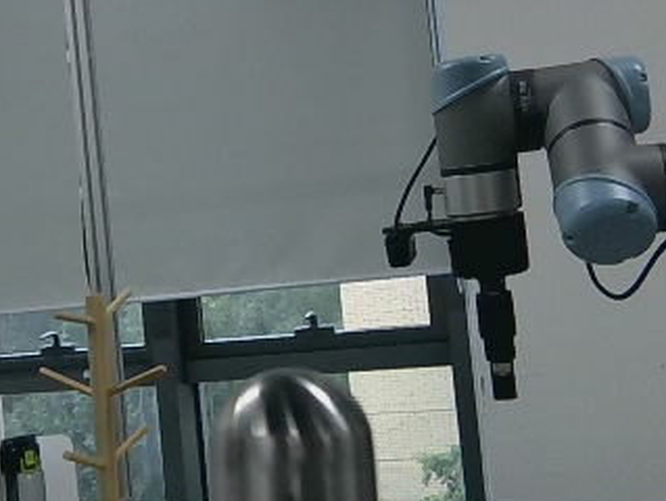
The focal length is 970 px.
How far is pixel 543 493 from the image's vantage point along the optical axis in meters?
2.48

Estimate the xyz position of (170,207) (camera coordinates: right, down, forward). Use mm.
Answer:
(-459, -121, 2709)

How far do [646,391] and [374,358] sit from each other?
75.5cm

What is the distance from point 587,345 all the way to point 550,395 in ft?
0.50

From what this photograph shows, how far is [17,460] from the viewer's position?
1400mm

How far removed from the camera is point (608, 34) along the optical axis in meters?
2.47

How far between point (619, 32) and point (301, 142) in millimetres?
845

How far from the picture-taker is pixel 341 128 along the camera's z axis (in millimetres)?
2634

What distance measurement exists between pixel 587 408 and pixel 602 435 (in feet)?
0.23

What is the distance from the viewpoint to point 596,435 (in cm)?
245.4

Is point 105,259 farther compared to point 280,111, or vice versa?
point 280,111

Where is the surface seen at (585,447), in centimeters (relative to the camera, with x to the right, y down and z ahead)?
(60.9, 47.8, 245.7)

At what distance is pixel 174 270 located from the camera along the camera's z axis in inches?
106.72

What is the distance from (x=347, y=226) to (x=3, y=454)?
54.67 inches

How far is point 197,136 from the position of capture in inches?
105.97

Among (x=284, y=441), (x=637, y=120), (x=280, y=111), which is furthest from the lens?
(x=280, y=111)

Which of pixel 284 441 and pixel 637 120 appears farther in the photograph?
pixel 637 120

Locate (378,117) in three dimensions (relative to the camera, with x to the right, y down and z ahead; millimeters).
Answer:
(122, -356, 2622)

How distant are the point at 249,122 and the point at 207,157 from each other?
6.05 inches

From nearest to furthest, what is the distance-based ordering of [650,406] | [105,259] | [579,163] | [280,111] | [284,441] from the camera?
[284,441] < [579,163] < [105,259] < [650,406] < [280,111]

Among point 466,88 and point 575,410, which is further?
point 575,410

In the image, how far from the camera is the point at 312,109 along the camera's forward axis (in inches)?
104.16

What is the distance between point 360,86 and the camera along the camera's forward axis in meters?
2.63
